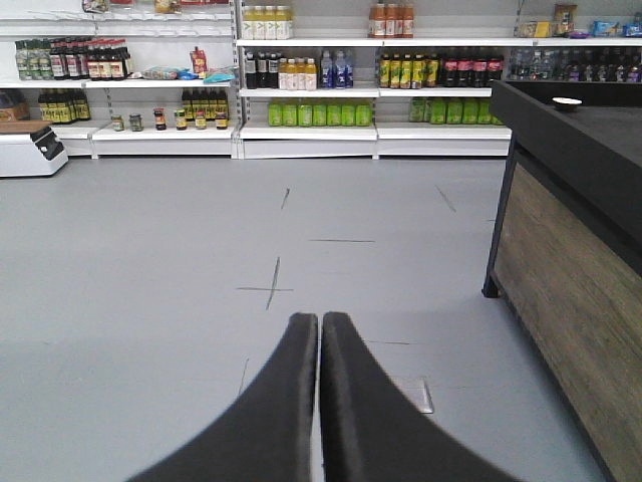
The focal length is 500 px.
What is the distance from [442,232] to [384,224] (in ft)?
0.90

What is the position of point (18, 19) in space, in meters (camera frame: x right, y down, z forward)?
(-1.988, -1.369, 3.325)

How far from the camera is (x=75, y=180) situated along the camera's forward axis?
2.96 metres

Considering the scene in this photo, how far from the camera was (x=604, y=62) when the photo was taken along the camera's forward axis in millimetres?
3230

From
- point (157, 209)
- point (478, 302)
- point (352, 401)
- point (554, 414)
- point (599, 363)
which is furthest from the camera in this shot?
point (157, 209)

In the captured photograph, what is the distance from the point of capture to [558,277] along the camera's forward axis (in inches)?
50.23

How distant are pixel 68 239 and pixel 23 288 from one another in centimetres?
40.3

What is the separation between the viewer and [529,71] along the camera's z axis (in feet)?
10.90

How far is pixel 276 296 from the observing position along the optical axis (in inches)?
72.70

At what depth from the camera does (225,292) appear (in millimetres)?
1867

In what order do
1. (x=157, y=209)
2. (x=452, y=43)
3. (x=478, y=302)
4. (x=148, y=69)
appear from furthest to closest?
(x=148, y=69)
(x=452, y=43)
(x=157, y=209)
(x=478, y=302)

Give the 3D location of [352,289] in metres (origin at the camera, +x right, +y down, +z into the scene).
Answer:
(0.130, 0.244, 1.888)

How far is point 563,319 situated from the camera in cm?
124.8

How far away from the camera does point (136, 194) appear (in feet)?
9.07

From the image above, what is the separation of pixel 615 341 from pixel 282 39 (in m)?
2.69

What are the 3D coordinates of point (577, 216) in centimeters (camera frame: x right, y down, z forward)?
(60.7, -2.2, 117.4)

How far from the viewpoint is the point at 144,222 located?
2.43m

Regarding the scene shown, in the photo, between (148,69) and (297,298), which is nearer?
(297,298)

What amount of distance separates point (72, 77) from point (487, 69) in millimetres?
2708

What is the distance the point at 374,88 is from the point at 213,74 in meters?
1.07

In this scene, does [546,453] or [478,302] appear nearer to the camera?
[546,453]

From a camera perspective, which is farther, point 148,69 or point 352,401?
point 148,69

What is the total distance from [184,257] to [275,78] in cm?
164.6
